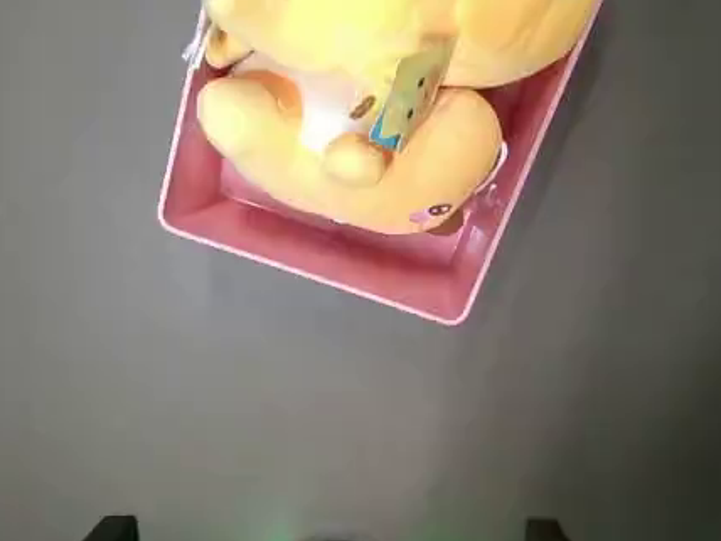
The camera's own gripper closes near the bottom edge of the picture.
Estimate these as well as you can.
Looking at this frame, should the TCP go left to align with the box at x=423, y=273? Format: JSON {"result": false}
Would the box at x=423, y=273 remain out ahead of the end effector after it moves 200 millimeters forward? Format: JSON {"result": true}
